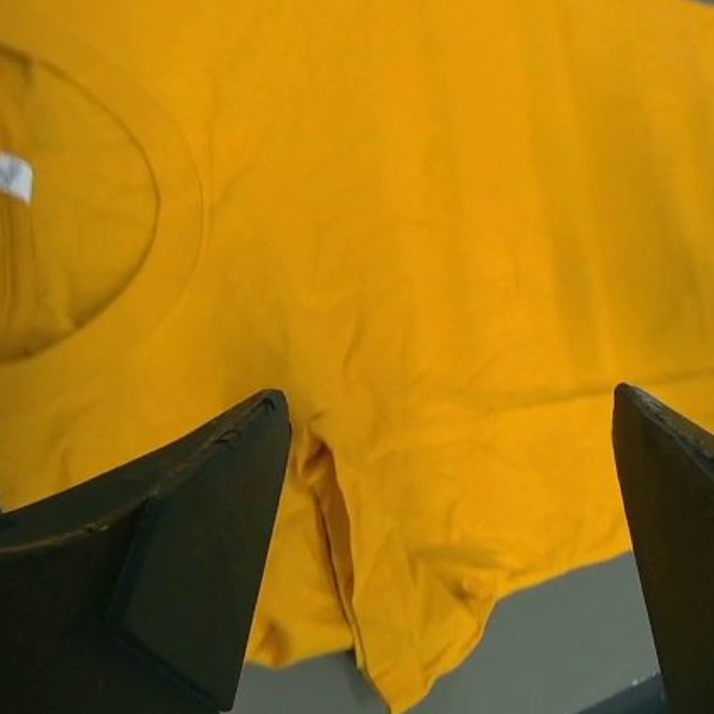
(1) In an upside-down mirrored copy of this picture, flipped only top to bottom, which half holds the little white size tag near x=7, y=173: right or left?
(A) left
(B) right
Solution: A
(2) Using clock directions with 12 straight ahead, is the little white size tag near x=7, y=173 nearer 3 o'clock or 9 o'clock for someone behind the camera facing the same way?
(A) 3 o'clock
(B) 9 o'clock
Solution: B
